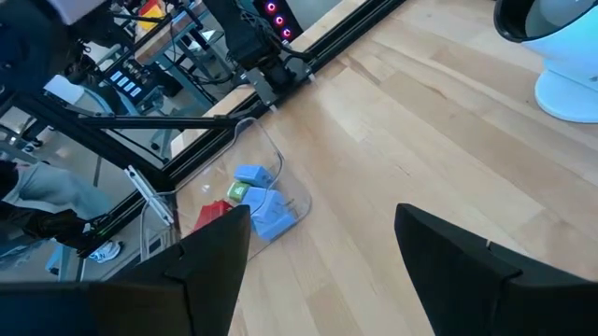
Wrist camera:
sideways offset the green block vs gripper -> 110 millimeters left.
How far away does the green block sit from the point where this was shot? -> 498 millimeters.
